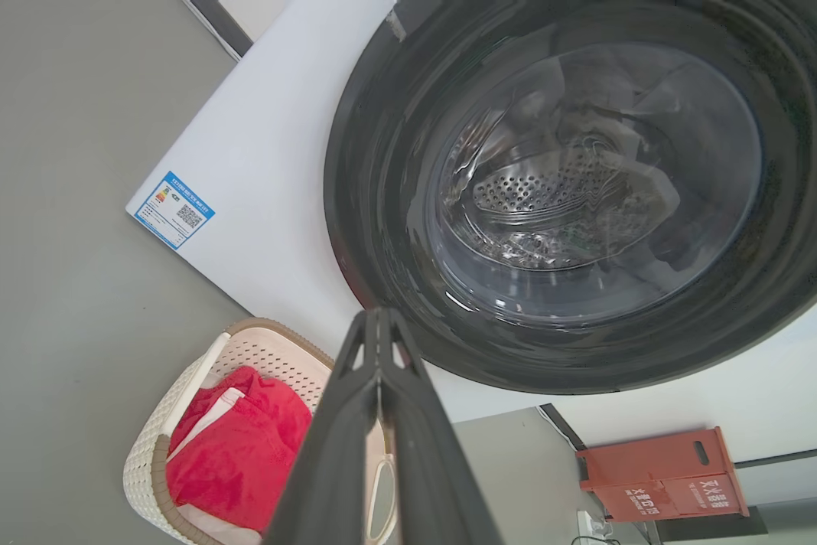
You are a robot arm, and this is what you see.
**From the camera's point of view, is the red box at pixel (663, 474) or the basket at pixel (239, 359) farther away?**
The red box is deeper.

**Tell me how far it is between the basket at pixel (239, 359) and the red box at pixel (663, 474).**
Around 1271 mm.

